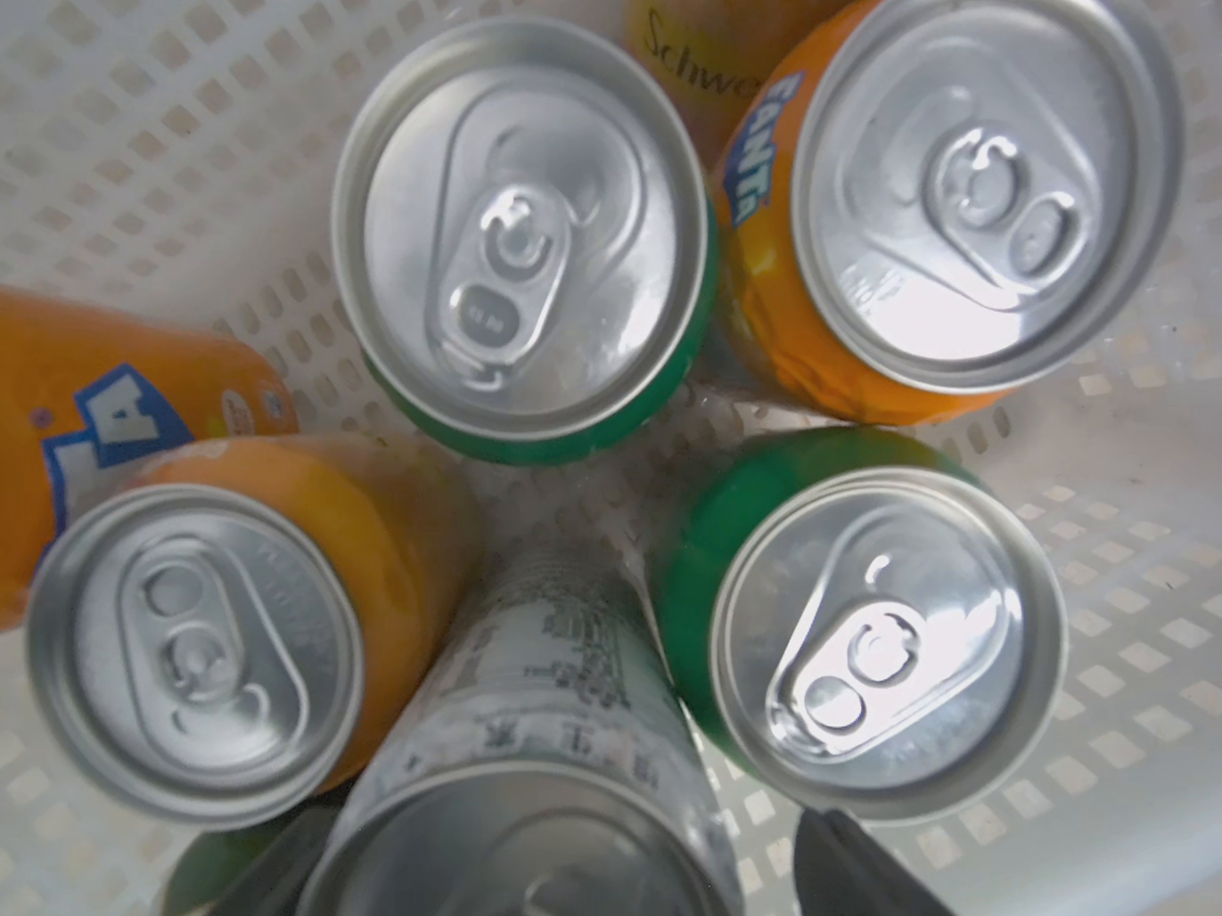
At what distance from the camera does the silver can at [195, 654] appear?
0.095 meters.

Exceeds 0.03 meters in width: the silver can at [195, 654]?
Yep.

